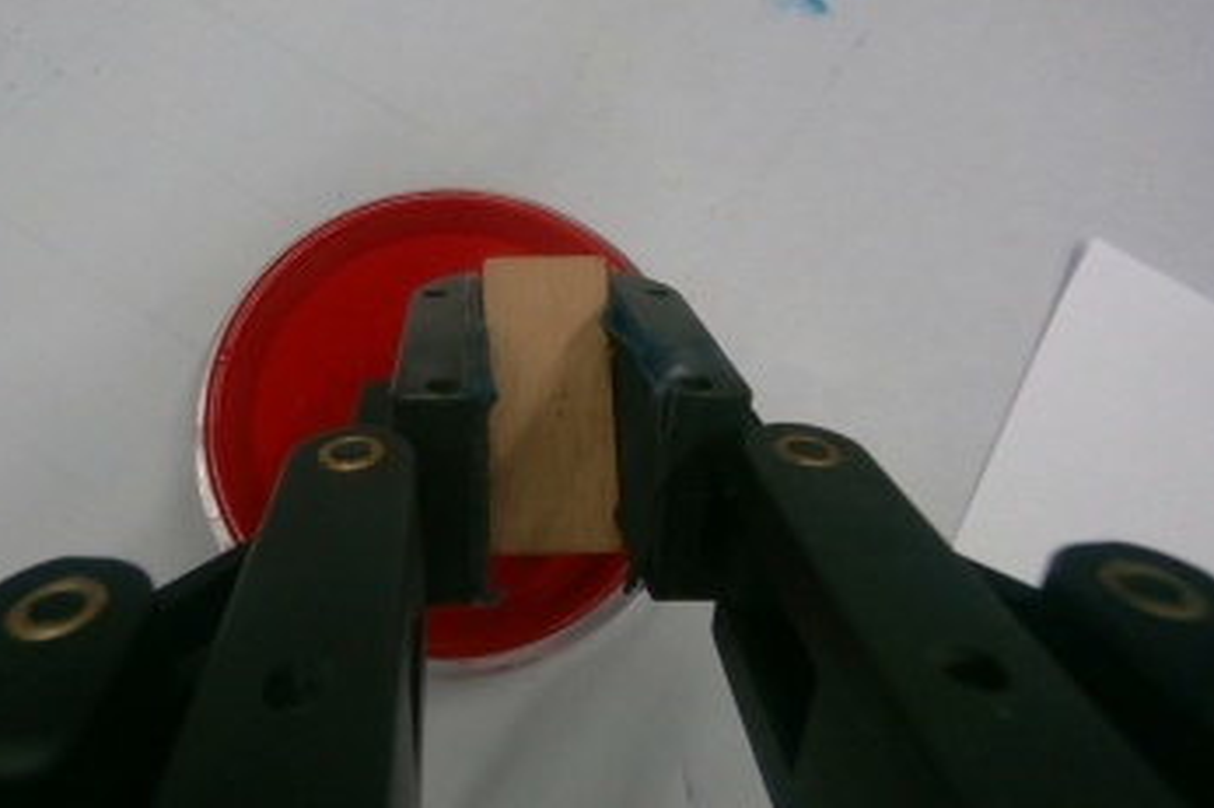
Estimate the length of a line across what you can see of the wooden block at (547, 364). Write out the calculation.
Actual size: about 3.8 cm
Endpoints: (543, 261), (556, 551)
Apparent size = sqrt((556 - 543)^2 + (551 - 261)^2) = 290 px
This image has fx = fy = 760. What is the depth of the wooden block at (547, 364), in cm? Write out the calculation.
Depth = focal length * actual size / apparent size = 760 * 3.8 / 290 = 10.0 cm
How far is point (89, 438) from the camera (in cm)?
13.1
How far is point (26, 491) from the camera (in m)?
0.128
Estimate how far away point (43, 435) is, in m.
0.131
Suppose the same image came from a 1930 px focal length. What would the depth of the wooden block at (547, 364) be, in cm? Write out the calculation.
Depth = focal length * actual size / apparent size = 1930 * 3.8 / 290 = 25.3 cm
